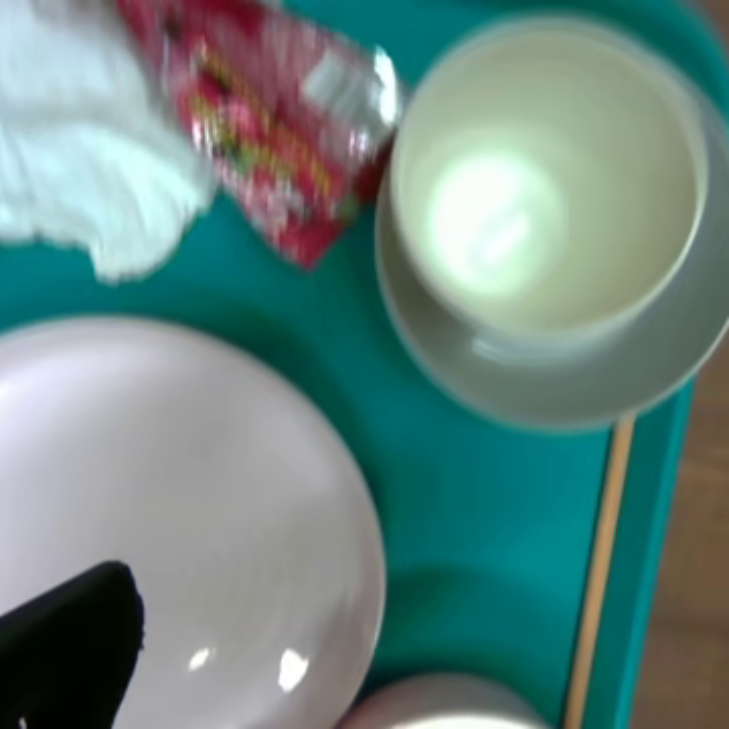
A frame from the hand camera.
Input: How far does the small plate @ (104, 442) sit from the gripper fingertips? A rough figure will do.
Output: 187 mm
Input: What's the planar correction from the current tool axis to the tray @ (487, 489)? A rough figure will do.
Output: right by 18 mm, down by 85 mm
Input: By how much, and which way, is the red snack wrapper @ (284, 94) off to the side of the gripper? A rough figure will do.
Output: left by 50 mm
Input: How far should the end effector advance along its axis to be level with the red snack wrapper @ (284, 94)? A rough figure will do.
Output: 154 mm
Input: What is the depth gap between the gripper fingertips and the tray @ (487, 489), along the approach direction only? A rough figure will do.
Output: 141 mm
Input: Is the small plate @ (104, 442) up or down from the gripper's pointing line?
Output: down
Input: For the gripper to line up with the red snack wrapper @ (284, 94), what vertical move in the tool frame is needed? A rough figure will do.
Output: up by 58 mm
